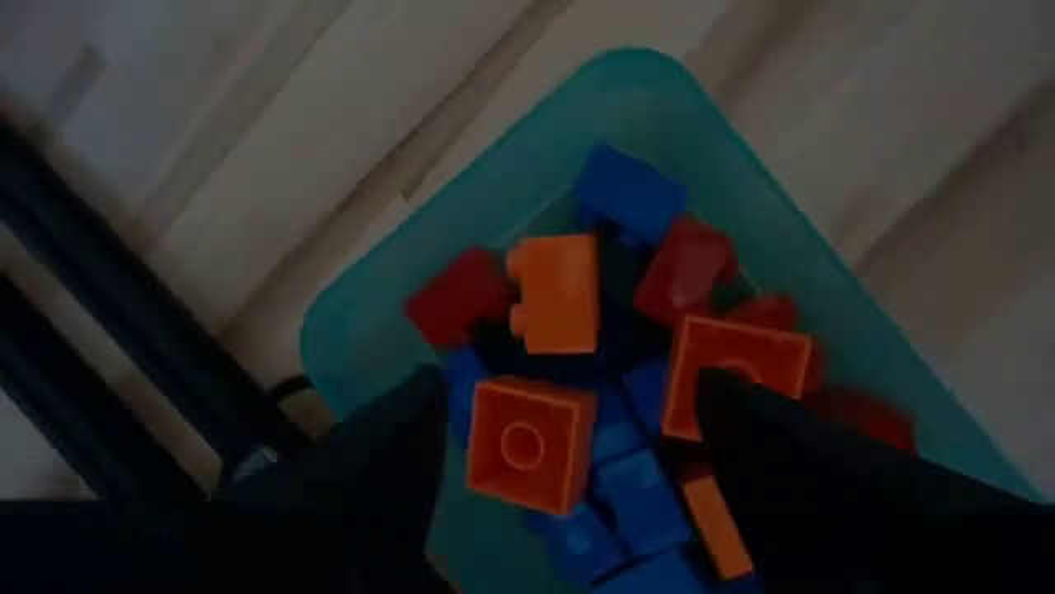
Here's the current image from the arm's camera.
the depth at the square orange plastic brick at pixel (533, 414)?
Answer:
The depth at the square orange plastic brick at pixel (533, 414) is 15.5 cm.
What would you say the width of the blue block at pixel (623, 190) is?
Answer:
In reality, the blue block at pixel (623, 190) is 1.9 cm wide.
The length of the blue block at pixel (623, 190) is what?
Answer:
Measured along its longest side, the blue block at pixel (623, 190) is about 3.1 cm.
